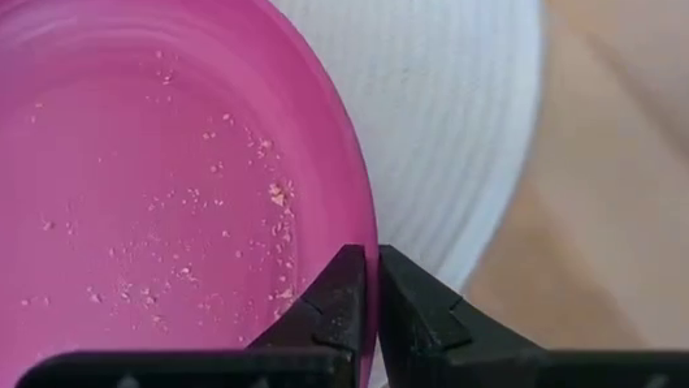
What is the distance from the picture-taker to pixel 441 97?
5.53 inches

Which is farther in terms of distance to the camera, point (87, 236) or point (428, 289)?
point (87, 236)

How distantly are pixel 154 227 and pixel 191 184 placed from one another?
1.8 cm

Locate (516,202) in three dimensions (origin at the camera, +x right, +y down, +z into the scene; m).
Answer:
(0.055, 0.003, 0.137)

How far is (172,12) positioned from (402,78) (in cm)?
7.9

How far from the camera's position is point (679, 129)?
0.14 meters

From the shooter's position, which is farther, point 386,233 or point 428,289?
point 386,233

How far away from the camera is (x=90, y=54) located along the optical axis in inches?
5.51

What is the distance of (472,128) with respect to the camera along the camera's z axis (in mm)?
137

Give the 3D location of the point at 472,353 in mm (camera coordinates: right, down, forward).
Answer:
(17, 21, 57)

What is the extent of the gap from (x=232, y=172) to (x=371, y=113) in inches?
1.97

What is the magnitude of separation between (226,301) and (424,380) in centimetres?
7.7

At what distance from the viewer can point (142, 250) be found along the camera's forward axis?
0.13 meters

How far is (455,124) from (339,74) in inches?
1.68

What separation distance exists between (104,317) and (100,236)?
0.03 meters

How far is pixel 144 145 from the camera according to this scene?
0.14m

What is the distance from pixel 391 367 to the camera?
3.36 inches

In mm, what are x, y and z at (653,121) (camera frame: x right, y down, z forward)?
(99, -23, 138)

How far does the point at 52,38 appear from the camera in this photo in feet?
0.46

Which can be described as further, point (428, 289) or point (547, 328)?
point (547, 328)

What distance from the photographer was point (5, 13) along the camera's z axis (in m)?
0.14
